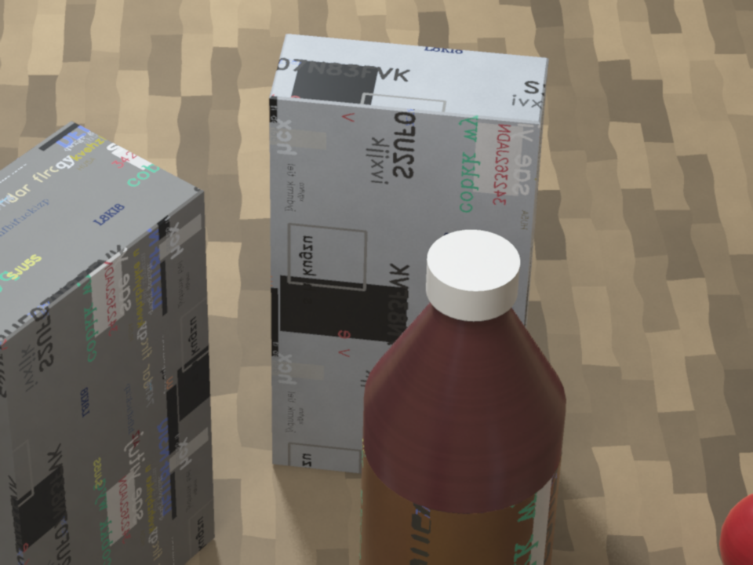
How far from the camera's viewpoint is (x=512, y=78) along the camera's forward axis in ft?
3.017

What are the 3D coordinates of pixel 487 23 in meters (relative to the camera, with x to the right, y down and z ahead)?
(0.055, -0.129, 1.266)

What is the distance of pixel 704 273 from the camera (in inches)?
44.41

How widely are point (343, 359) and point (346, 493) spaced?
0.212 ft

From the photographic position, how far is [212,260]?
1.128 meters

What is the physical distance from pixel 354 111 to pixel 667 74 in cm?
36.4

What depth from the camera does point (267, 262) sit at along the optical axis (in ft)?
3.699

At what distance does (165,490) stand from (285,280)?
0.091 m

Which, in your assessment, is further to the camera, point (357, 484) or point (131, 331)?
point (357, 484)

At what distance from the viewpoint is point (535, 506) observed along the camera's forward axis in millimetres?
862

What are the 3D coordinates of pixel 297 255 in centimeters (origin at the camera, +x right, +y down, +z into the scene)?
(-3.0, -1.0, 95.7)

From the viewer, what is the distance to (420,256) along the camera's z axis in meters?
0.950

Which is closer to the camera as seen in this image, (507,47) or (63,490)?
(63,490)

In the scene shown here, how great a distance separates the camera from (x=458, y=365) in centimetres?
82.7

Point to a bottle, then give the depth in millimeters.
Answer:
(463, 423), 832 millimeters

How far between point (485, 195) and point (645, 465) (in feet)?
0.557

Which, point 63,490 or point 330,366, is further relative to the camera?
point 330,366

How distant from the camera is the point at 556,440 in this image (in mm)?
852
